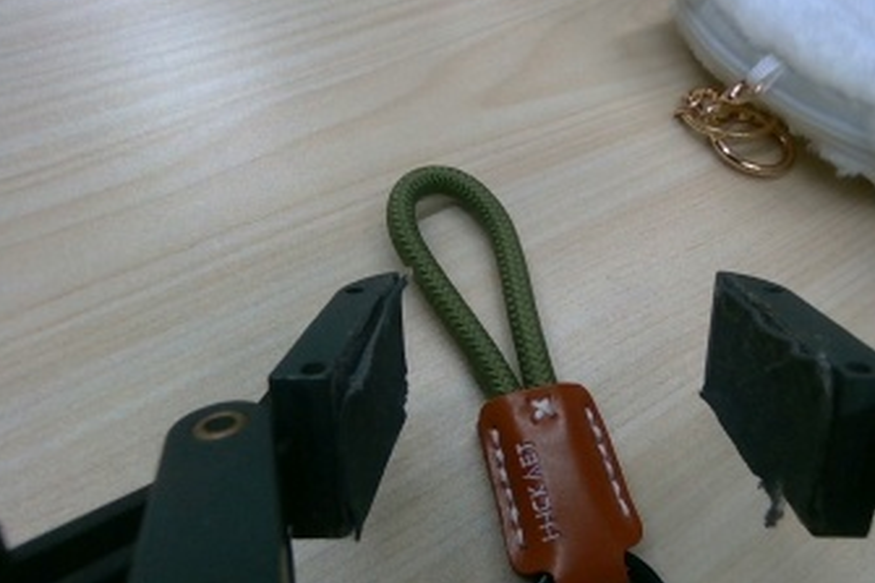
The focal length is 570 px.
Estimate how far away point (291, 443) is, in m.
0.065
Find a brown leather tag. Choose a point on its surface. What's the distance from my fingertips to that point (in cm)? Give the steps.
Where the fingertips would meet: pixel (560, 309), depth ≈ 11.4 cm
Brown leather tag: pixel (570, 524), depth ≈ 10.1 cm
Forward = object depth - fingertip depth = 10.1 - 11.4 = -1.3 cm
Right of the fingertips ≈ 0.1 cm
Down from the fingertips ≈ 3.8 cm
Straight-line distance = √(forward² + right² + down²) = √((-1.3)² + 0.1² + 3.8²) = 4.0 cm
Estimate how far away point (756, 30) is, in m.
0.158
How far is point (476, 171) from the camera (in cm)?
15.9
